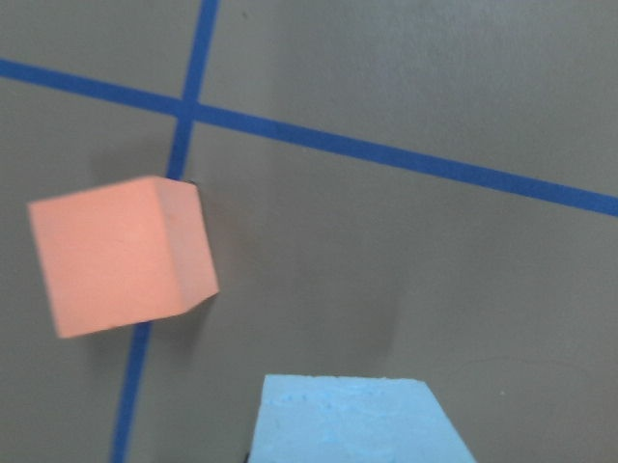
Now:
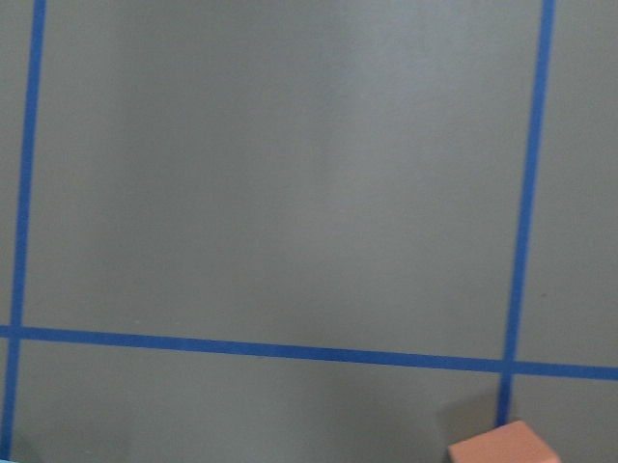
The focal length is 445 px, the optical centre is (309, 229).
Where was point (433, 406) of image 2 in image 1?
[80, 151]
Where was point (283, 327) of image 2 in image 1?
out of view
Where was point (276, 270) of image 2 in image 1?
out of view
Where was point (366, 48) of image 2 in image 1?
out of view
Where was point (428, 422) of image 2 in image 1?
[71, 172]
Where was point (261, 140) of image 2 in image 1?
out of view
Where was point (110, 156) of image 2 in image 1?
out of view
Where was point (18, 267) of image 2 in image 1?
out of view
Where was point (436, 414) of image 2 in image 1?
[83, 163]
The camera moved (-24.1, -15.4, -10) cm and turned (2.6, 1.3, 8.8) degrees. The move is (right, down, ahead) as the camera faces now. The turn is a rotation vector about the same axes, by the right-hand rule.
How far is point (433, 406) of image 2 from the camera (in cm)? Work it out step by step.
In image 1: (80, 151)
Lens distortion: small
Corrected for the turn = (80, 151) rotated by (-2.6, -1.3, -8.8) degrees = (61, 208)
Disparity in x = 61 - 433 = -372 px
Pixels from centre = 61 - 309 = -248 px
Depth = (focal length * move right - pixels from centre * move ahead) / disparity = (445 * (-24.1) - (-248) * (-10)) / (-372) = (-10724.5 - 2480) / (-372) = -13204.5 / (-372) = 35.5 cm
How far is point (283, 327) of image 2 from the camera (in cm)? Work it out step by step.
In image 1: out of view, so can't triangulate
Depth by eye ~ 35.8 cm
